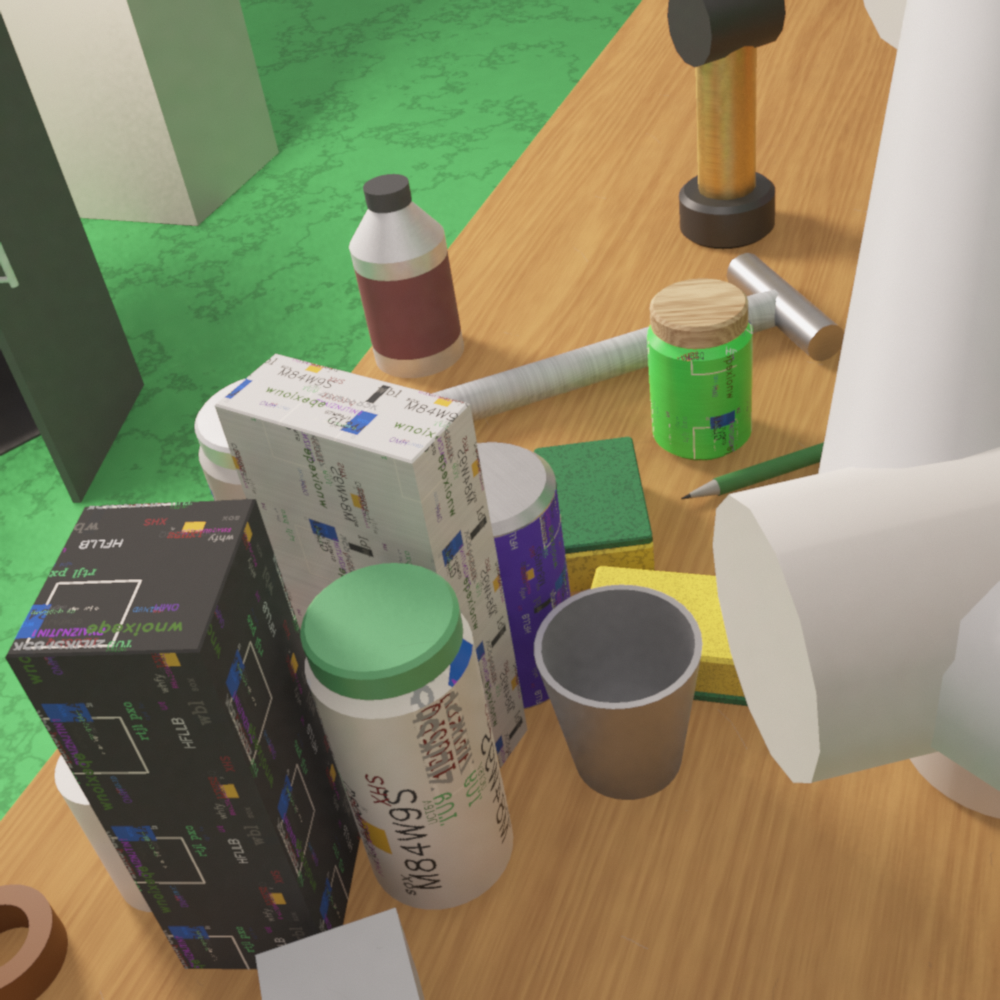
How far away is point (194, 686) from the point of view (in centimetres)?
38.2

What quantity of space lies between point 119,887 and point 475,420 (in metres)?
0.365

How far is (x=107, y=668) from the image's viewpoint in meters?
0.379

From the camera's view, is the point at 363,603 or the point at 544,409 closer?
the point at 363,603

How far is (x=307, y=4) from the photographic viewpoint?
374.2cm

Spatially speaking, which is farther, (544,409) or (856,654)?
(544,409)

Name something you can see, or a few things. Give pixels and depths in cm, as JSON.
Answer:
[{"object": "bottle", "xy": [405, 282], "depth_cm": 77.9}]

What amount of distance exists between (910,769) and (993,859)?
0.172 feet

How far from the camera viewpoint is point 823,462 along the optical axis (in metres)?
0.312

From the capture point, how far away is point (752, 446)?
72.2cm

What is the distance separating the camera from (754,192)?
897 mm

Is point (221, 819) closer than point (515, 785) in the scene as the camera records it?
Yes

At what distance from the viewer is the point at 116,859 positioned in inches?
19.76

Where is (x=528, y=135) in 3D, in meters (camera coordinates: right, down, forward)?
(0.066, -0.842, 2.760)

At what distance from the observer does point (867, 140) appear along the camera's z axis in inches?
40.06

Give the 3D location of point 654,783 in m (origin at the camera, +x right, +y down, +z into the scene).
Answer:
(0.069, 0.127, 0.533)

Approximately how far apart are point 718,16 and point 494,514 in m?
0.457

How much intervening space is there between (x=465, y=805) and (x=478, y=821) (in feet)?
0.051
